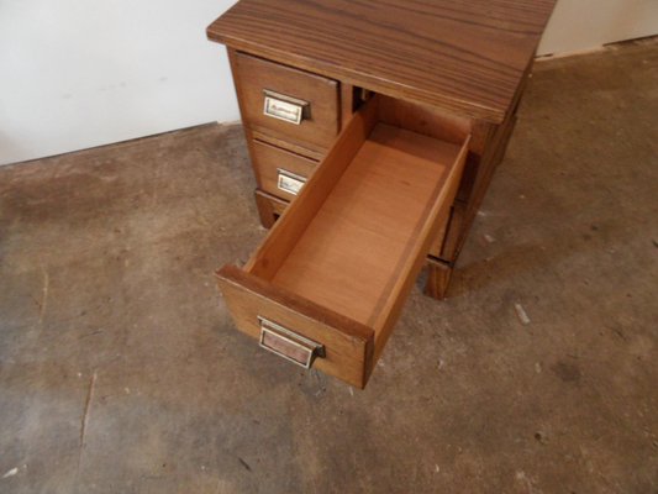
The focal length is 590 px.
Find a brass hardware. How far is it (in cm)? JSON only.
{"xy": [289, 343], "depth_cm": 63.0}
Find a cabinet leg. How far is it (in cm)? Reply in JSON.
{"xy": [437, 278], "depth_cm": 94.5}
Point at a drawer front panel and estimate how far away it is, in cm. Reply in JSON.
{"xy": [288, 101], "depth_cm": 78.8}
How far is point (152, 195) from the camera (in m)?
1.196
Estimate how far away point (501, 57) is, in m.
0.705
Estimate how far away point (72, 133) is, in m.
1.247
